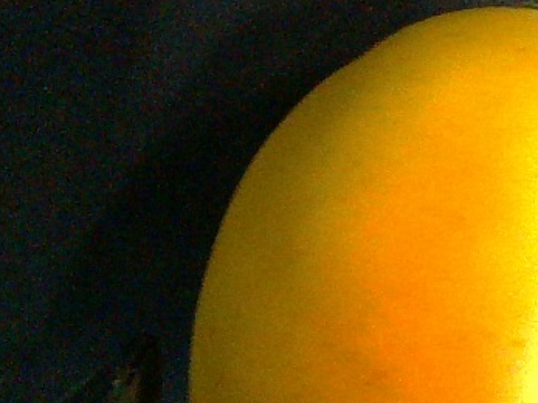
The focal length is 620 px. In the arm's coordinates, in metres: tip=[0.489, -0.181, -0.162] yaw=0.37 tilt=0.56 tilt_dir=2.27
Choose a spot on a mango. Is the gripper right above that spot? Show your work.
Mango: at (458, 292)
Spot straight below the gripper: (382, 359)
Offset right in the picture ≈ 0.012 m
Offset up in the picture ≈ 0.016 m
Picture right, in the arm's axes = (cos(yaw), sin(yaw)) = (cos(0.37), sin(0.37)) = (0.932, 0.362)
Picture up, in the arm's axes = (-sin(yaw), cos(yaw)) = (-0.362, 0.932)
Move = offset right · picture right + offset up · picture up = 0.012 · (0.932, 0.362) + 0.016 · (-0.362, 0.932) = (0.005, 0.019) m
Goal = tip + move = (0.489, -0.181) + (0.005, 0.019) = (0.494, -0.162) m
Length of the move = √(0.005² + 0.019²) = 0.01965 m
Lined up (within 0.02 m)? 0.01965 < 0.02, so yes
